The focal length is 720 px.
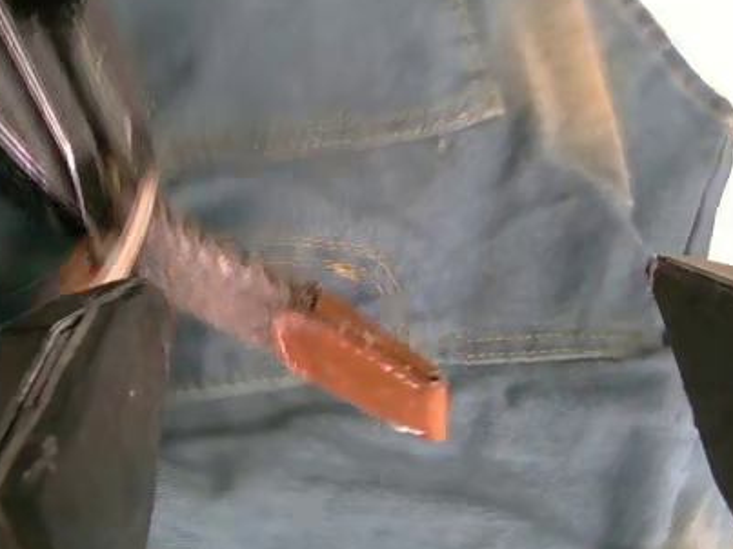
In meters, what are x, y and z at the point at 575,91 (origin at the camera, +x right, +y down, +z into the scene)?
(0.089, -0.078, 0.307)

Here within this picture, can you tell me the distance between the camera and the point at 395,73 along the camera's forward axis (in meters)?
0.263

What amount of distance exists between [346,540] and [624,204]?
0.176 m

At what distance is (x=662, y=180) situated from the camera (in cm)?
34.5

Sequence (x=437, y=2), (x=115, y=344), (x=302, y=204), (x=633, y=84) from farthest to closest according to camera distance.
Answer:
(x=633, y=84) → (x=437, y=2) → (x=302, y=204) → (x=115, y=344)

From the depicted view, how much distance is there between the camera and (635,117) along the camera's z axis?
1.149 feet

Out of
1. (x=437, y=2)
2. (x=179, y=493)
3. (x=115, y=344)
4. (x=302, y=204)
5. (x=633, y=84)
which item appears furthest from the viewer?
(x=633, y=84)

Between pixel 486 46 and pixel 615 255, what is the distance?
9.9cm

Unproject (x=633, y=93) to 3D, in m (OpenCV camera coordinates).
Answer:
(0.133, -0.090, 0.355)

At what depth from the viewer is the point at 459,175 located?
269 millimetres

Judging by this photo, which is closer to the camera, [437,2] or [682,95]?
[437,2]

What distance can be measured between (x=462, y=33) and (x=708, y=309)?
0.711 feet

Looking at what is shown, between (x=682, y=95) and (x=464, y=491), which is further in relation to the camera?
(x=682, y=95)

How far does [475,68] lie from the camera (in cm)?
28.2

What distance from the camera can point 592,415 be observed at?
0.263 metres

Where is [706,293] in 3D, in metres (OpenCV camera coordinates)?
(0.043, 0.002, 0.091)

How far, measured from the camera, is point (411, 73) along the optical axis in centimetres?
26.7

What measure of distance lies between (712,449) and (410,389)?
0.062 m

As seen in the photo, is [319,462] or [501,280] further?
[501,280]

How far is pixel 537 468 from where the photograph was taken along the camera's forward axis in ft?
0.826

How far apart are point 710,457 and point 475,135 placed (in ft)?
0.656

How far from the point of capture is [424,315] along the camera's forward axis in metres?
0.246
